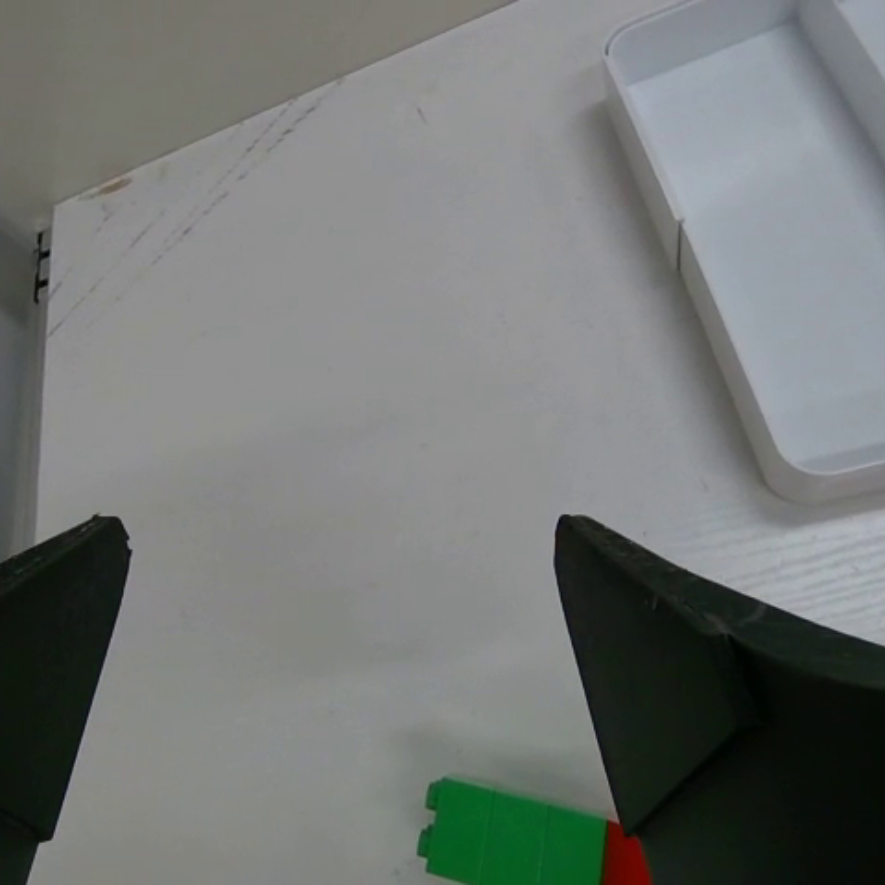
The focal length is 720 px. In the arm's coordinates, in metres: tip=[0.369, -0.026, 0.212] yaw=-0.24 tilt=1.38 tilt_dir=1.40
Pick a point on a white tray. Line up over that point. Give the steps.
White tray: pixel (782, 124)
Spot straight below the gripper: (505, 683)
Offset right in the image ≈ 0.171 m
Offset up in the image ≈ 0.262 m
Image right, in the arm's axes = (cos(yaw), sin(yaw)) = (cos(-0.24), sin(-0.24)) = (0.971, -0.238)
Image up, in the arm's axes = (-sin(yaw), cos(yaw)) = (0.238, 0.971)
Move = offset right · image right + offset up · image up = 0.171 · (0.971, -0.238) + 0.262 · (0.238, 0.971) = (0.228, 0.214) m
Goal = tip + move = (0.369, -0.026) + (0.228, 0.214) = (0.597, 0.188) m
Length of the move = √(0.228² + 0.214²) = 0.313 m
Lined up already (within 0.02 m)? 0.313 ≥ 0.02, so no
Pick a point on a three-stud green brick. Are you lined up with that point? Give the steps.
Three-stud green brick: pixel (491, 837)
Spot straight below the gripper: (505, 683)
Offset right in the image ≈ -0.001 m
Offset up in the image ≈ -0.059 m
Image right, in the arm's axes = (cos(yaw), sin(yaw)) = (cos(-0.24), sin(-0.24)) = (0.971, -0.238)
Image up, in the arm's axes = (-sin(yaw), cos(yaw)) = (0.238, 0.971)
Move = offset right · image right + offset up · image up = -0.001 · (0.971, -0.238) + (-0.059) · (0.238, 0.971) = (-0.015, -0.057) m
Goal = tip + move = (0.369, -0.026) + (-0.015, -0.057) = (0.354, -0.083) m
Length of the move = √((-0.015)² + (-0.057)²) = 0.059 m
Lined up (within 0.02 m)? 0.059 ≥ 0.02, so no
